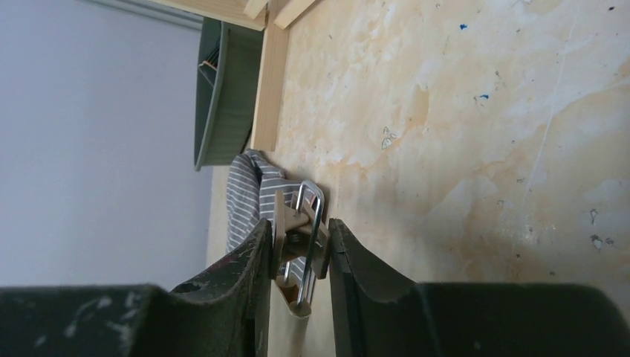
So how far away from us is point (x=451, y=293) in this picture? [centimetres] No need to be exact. 3 cm
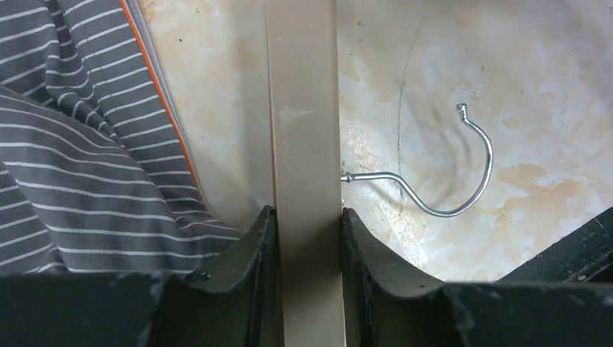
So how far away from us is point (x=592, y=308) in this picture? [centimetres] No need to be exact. 3 cm
